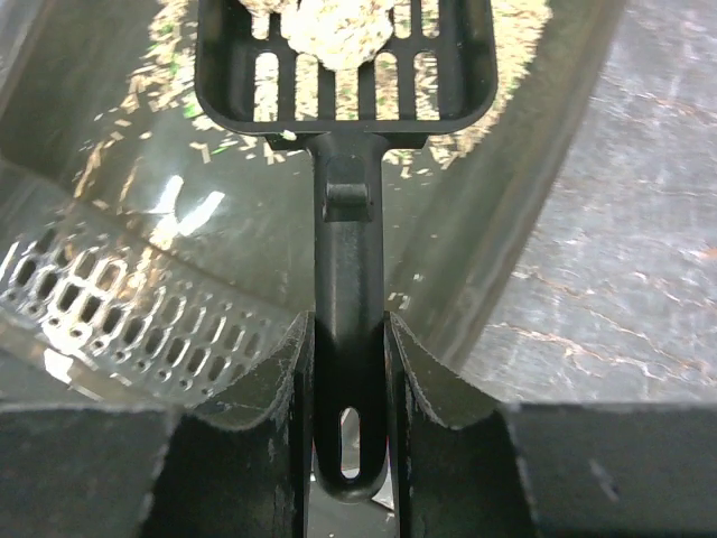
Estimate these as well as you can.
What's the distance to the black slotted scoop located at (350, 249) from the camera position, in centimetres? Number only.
13.4
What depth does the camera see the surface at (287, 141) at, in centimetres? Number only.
14.9
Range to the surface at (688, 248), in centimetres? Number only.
32.1
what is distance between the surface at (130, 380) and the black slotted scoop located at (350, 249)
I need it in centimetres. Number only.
12.7
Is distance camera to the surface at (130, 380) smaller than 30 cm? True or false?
true
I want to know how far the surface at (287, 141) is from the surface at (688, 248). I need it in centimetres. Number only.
32.1
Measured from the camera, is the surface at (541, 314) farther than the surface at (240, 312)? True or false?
true
